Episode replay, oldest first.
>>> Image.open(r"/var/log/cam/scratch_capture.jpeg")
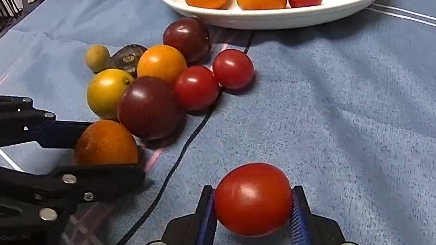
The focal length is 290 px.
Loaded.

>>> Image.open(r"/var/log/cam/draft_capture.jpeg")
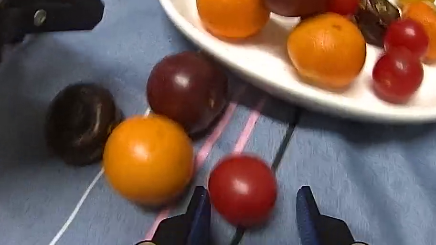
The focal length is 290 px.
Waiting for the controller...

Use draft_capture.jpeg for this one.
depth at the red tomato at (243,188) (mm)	107
